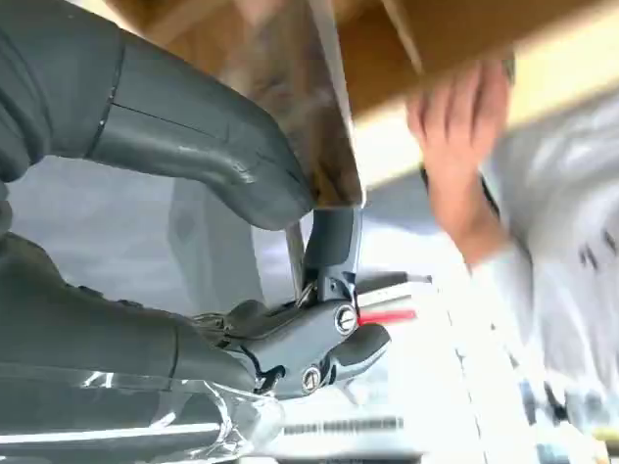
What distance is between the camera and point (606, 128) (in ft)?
2.237

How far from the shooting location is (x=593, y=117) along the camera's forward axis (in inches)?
27.31

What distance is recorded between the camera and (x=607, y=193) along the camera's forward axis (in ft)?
2.170

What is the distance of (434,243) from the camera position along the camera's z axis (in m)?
4.503
